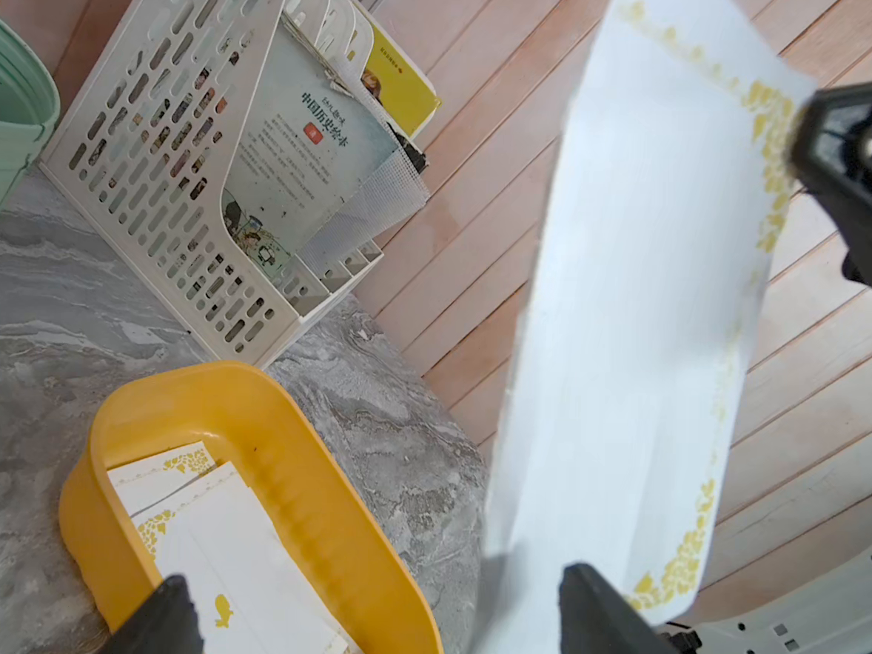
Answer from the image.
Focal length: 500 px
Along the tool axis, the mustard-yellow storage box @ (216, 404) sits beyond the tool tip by 22.0cm.
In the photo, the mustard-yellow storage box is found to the left of the gripper.
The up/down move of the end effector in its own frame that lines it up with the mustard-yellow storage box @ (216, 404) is 12.8cm down.
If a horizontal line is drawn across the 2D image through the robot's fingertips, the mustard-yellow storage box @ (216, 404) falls above it.
